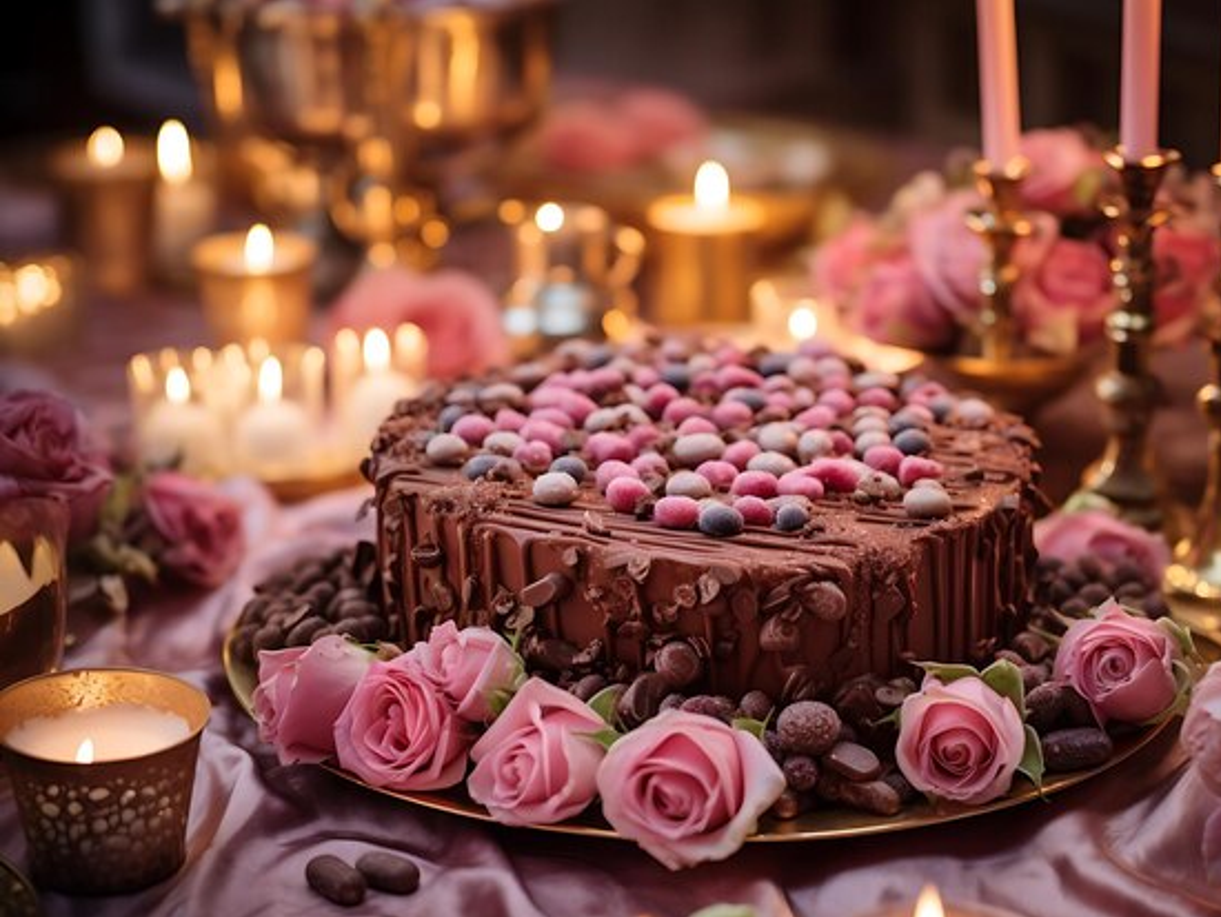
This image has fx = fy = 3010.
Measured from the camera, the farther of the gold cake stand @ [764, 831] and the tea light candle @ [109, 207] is the tea light candle.
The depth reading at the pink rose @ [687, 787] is 38 in.
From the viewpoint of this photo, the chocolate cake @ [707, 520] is 41 in away.
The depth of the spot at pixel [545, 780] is 39 in.
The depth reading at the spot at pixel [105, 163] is 67 in.
